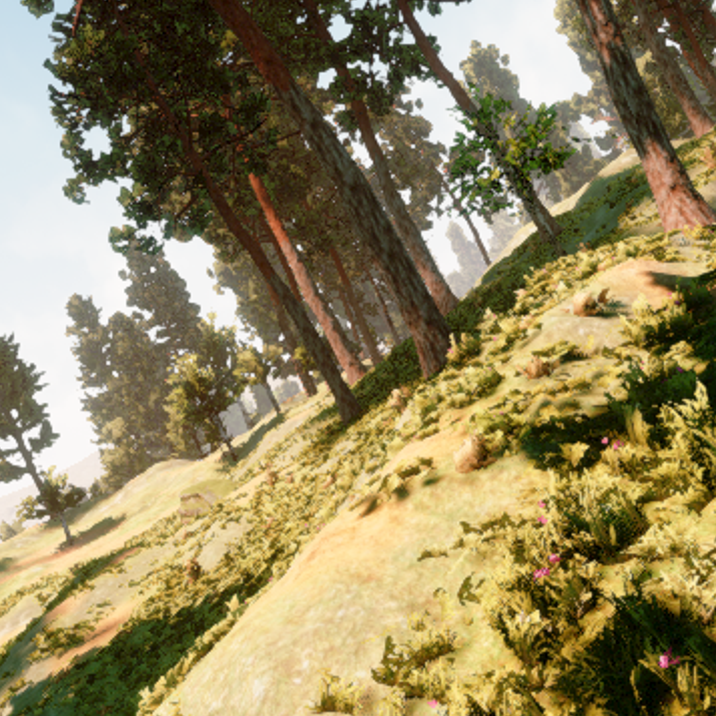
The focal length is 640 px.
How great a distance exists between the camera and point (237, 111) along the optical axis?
26.4 metres

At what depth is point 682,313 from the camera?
7.14m

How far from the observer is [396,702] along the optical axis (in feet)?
10.9

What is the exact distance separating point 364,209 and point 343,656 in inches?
706

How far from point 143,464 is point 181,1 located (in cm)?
5223

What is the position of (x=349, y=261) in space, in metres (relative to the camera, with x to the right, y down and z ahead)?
(-0.81, -10.40, 67.82)

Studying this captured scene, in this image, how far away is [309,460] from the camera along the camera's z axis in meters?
21.4

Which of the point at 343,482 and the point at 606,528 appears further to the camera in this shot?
the point at 343,482

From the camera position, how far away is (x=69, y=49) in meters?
20.5

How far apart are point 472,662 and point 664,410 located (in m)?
2.44

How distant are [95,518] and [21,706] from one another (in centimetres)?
3624

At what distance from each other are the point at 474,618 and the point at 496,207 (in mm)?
16110

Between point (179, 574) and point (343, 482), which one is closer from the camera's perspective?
point (343, 482)

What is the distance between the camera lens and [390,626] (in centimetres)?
386

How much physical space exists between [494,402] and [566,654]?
12.1 ft

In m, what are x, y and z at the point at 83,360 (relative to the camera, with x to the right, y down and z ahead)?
(-34.11, 0.02, 80.66)

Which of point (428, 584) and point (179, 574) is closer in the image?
point (428, 584)

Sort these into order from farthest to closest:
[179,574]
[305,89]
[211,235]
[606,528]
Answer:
[305,89] → [211,235] → [179,574] → [606,528]

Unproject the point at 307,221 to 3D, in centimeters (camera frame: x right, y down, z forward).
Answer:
(-398, -1102, 5085)

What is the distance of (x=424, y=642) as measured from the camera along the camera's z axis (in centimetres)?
370

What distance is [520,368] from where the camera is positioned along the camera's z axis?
6.87m

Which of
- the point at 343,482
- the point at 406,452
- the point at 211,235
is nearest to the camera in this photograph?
the point at 406,452

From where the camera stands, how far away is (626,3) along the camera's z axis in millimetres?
57168
